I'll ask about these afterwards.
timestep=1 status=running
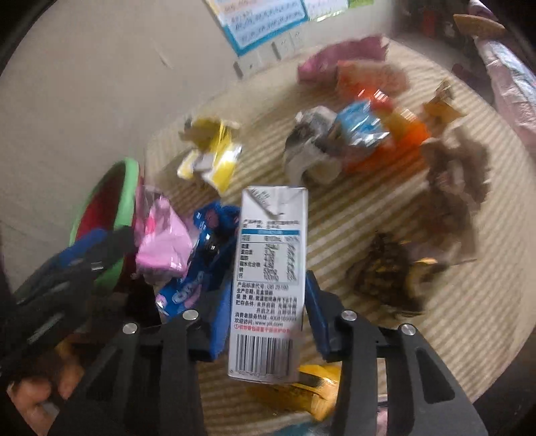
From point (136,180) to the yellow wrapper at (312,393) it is 0.30 m.
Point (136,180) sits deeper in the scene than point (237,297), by 0.14 m.
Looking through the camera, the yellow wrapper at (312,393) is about 0.09 m away.
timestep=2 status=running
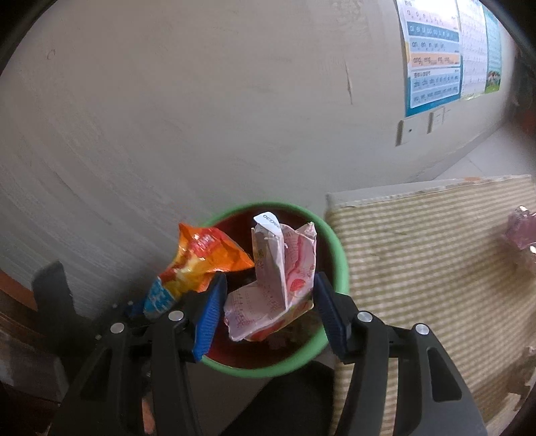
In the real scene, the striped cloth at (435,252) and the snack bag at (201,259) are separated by 0.28 m, point to point.
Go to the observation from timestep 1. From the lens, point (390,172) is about 0.16 m away.
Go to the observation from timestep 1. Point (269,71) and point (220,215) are 0.27 m apart.
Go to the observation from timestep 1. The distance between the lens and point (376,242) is 0.13 m.
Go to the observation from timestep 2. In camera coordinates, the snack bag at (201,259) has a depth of 0.20 m.
